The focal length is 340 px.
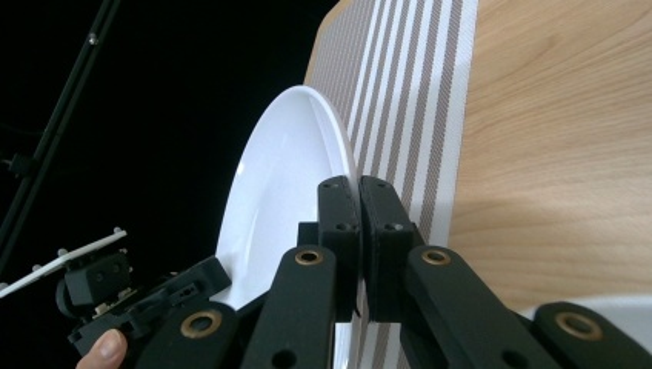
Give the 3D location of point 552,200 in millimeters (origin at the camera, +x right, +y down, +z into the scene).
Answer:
(108, 8, 158)

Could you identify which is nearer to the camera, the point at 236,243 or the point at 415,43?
the point at 236,243

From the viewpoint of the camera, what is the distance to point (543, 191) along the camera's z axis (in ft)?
0.534

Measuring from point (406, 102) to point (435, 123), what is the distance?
0.157 ft

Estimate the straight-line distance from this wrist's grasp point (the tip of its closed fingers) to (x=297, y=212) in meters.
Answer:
0.088

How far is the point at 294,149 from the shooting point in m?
0.203

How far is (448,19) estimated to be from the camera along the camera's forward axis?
0.268 meters

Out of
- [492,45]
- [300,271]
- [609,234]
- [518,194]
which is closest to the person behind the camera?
[300,271]

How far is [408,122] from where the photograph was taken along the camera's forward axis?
27.2 cm

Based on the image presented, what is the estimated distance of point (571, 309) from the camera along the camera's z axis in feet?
0.182

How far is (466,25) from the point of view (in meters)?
0.247

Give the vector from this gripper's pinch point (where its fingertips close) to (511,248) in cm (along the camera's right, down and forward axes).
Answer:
(8.5, 2.6, 5.5)

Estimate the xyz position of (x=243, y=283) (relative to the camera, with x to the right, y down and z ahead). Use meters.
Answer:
(-0.058, 0.070, 0.235)

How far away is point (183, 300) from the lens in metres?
0.241

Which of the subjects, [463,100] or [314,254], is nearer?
[314,254]

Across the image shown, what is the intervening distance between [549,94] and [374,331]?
0.181 meters

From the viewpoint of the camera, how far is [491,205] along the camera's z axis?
0.185m

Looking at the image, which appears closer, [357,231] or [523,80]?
[357,231]

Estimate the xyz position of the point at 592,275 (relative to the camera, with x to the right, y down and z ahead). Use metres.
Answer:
(0.109, 0.038, 0.135)

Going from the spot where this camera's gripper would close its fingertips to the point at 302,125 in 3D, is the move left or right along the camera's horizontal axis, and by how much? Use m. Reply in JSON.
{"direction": "left", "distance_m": 0.022}

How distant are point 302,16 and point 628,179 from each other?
1177mm

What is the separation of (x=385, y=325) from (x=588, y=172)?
14.8cm

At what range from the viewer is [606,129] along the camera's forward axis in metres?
0.147

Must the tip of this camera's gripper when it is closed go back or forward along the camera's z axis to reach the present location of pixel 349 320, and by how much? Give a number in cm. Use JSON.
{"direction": "back", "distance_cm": 3.1}

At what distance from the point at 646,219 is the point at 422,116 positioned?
0.511ft

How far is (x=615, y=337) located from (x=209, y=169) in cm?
109.9

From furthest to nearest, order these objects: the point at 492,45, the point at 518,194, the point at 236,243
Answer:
the point at 236,243
the point at 492,45
the point at 518,194
